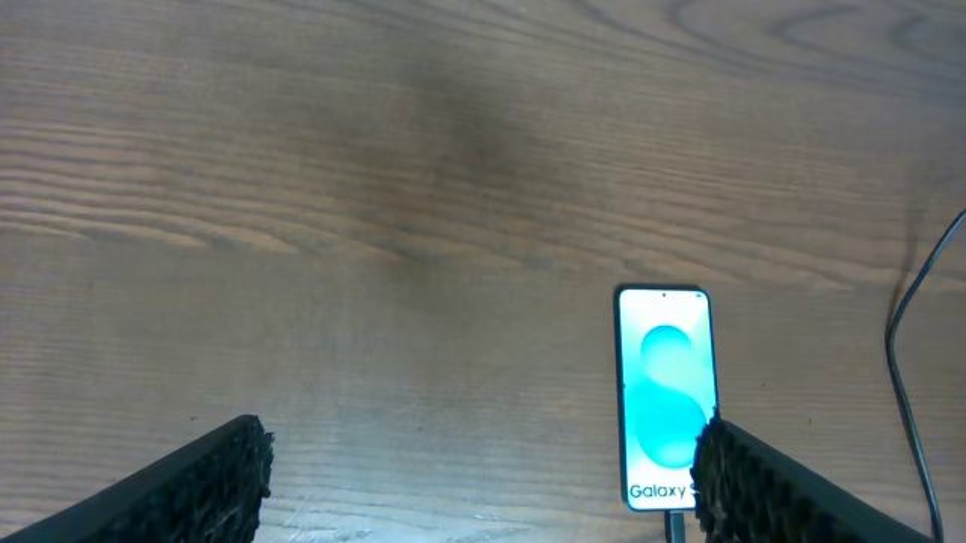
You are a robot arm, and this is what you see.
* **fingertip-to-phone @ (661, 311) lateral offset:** 0.131 m to the right
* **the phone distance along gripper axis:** 0.247 m
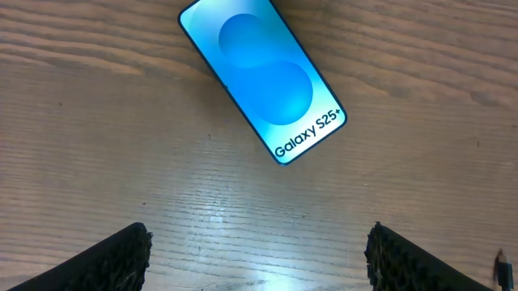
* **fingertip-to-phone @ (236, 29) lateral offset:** 0.020 m to the left
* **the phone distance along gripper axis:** 0.167 m
